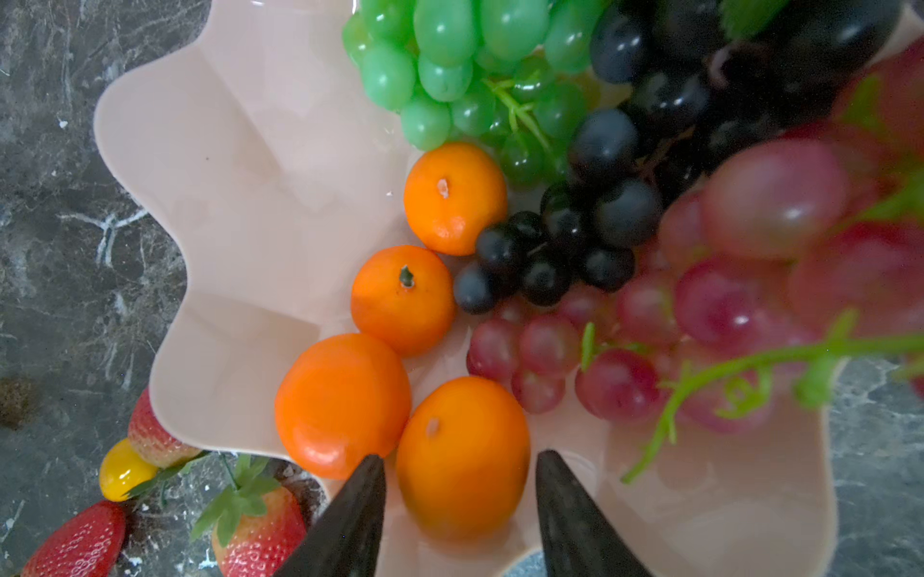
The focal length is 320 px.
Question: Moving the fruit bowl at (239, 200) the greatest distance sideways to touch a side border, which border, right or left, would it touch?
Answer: Right

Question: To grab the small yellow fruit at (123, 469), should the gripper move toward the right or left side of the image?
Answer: Left

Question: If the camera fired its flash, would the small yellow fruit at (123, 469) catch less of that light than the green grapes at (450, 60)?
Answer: Yes

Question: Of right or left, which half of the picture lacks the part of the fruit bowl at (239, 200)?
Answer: Right

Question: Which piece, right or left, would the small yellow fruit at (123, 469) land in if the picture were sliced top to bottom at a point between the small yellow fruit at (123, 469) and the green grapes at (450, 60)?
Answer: Left

